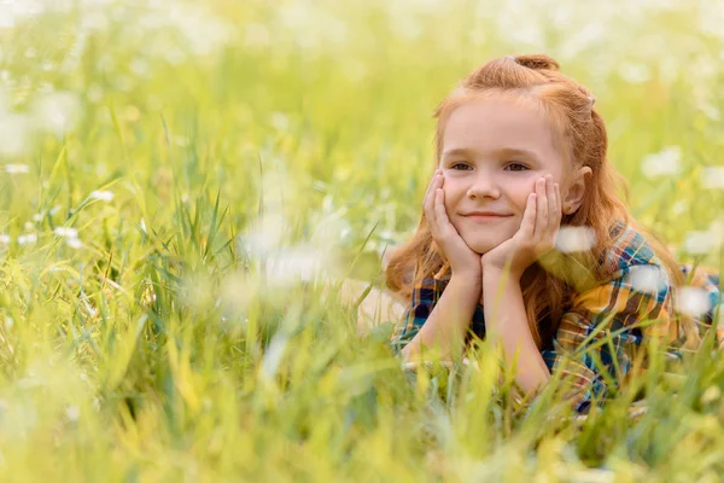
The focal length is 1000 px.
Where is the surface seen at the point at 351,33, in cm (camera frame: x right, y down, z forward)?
(-7, -146, 702)

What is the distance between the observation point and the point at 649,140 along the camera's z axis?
15.7ft

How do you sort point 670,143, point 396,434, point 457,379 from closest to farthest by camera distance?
1. point 396,434
2. point 457,379
3. point 670,143

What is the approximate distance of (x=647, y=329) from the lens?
2393 millimetres

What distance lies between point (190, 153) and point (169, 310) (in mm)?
1184

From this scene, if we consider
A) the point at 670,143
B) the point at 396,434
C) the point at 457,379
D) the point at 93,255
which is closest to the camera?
the point at 396,434

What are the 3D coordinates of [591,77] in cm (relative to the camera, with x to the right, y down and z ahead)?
(128, -91, 557)

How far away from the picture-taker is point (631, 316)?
7.90 ft

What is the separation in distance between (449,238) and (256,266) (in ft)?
1.59

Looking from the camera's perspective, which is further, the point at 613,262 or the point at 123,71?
the point at 123,71

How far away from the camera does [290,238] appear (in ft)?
8.80

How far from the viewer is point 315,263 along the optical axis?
2559mm

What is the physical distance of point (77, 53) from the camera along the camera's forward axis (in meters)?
3.31

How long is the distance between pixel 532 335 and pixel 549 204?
0.33 meters

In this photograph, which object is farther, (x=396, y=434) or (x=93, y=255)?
(x=93, y=255)

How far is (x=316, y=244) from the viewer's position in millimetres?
2773

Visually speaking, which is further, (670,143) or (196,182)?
(670,143)

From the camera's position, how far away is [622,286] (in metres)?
2.42

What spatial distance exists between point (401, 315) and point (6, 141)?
4.23 feet

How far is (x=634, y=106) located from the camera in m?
5.57

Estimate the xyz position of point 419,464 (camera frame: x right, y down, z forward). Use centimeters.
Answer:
(10, 39, 175)

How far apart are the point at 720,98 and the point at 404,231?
1301 millimetres

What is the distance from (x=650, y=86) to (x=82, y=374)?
4425mm
